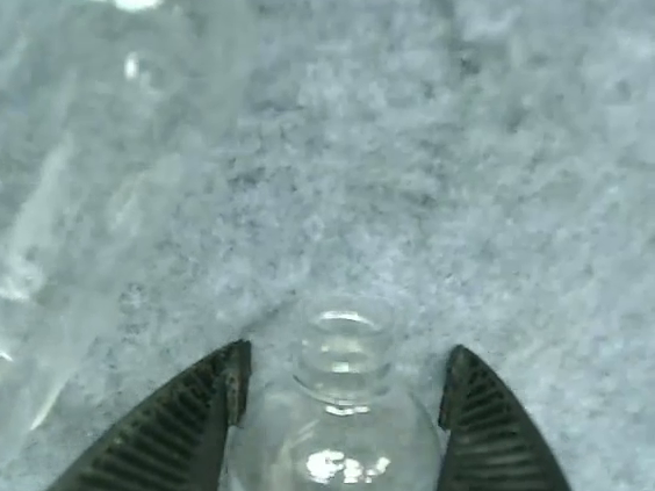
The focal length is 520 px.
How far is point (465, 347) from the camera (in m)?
0.115
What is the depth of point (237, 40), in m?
0.093
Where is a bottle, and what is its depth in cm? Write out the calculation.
Pixel: (336, 454)
Edges: (245, 417), (427, 417)
Size in the image = 427 - 245 = 182 px
Real size ≈ 4.0 cm
Depth = focal length × real size / size in the image = 520 × 4.0 / 182 = 11.4 cm
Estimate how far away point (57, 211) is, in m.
0.106
